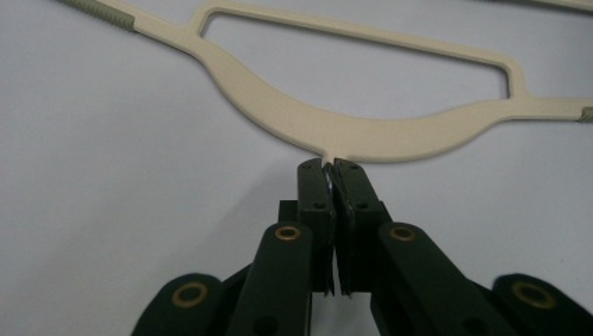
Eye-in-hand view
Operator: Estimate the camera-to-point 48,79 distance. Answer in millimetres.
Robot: 126
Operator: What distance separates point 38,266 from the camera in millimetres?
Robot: 96
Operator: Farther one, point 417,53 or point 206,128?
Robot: point 417,53
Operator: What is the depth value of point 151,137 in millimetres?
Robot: 117
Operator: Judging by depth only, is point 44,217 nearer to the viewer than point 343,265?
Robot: no
